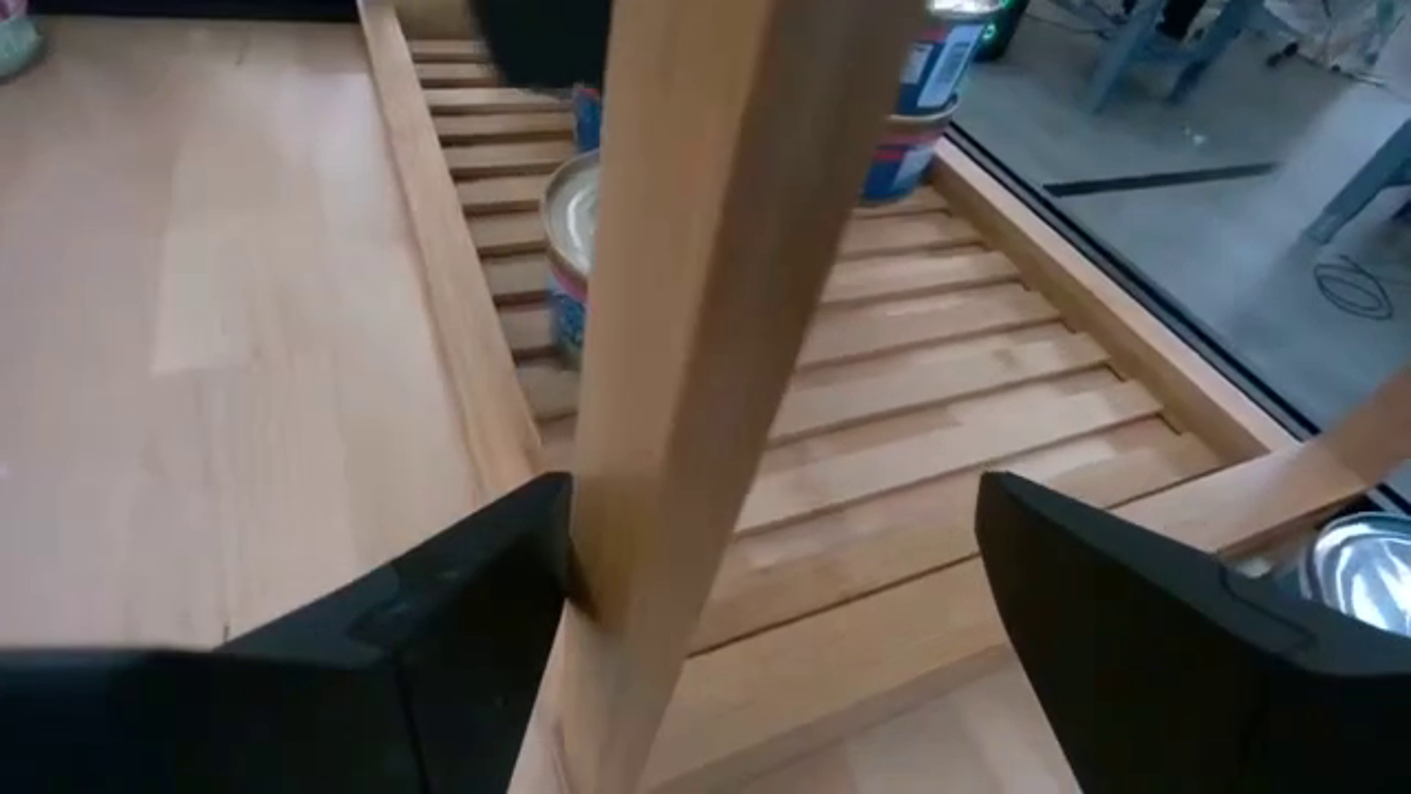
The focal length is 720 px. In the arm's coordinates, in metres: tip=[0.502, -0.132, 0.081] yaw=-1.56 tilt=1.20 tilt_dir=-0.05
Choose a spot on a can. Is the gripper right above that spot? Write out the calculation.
Can: at (949, 65)
Spot straight below the gripper: (709, 705)
Gap right in the picture ≈ 0.086 m
Gap up in the picture ≈ 0.234 m
Picture right, in the arm's axes = (cos(yaw), sin(yaw)) = (cos(-1.56), sin(-1.56)) = (0.011, -1.000)
Picture up, in the arm's axes = (-sin(yaw), cos(yaw)) = (1.000, 0.011)
Move = gap right * picture right + gap up * picture up = 0.086 * (0.011, -1.000) + 0.234 * (1.000, 0.011) = (0.235, -0.083) m
Target = tip + move = (0.502, -0.132) + (0.235, -0.083) = (0.737, -0.215) m
Length of the move = sqrt(0.235^2 + (-0.083)^2) = 0.249 m
Lined up (within 0.02 m)? 0.249 >= 0.02, so no
